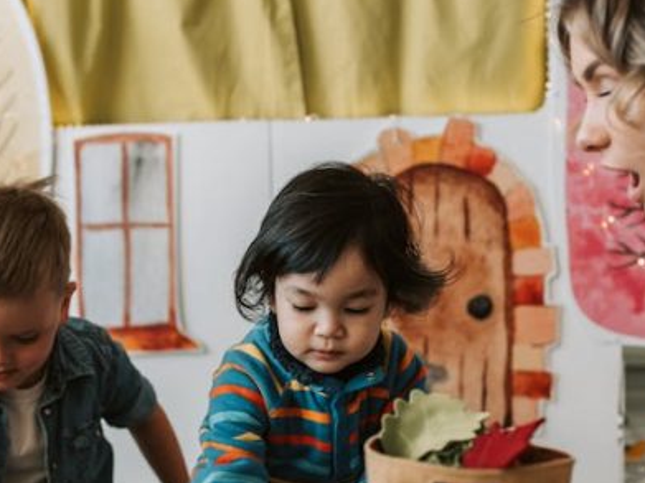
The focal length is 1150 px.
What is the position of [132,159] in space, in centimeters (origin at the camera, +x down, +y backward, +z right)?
(-16, -227, -37)

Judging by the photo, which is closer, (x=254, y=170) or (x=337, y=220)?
(x=337, y=220)

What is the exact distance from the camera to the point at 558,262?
7.15ft

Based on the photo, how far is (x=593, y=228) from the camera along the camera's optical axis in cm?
219

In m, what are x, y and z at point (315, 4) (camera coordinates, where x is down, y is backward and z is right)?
(-0.46, -2.26, -0.01)

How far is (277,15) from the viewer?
224cm

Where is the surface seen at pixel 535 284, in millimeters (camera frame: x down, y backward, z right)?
(82, -2183, 403)

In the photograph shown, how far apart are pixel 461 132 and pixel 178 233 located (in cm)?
58

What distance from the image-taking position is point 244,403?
1236mm

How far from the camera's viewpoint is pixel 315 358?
4.01ft

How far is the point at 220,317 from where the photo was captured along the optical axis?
7.39ft

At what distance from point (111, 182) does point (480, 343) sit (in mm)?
788

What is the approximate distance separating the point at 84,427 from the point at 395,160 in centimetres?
90

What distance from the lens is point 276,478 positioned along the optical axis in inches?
52.0

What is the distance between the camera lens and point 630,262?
2.18m

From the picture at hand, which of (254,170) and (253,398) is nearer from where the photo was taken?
(253,398)

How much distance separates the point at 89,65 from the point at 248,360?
1.23m

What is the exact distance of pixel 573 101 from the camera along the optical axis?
2.17 m

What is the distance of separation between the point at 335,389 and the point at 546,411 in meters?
1.02

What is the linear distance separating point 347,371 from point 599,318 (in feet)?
3.39

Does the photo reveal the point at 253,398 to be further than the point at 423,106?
No
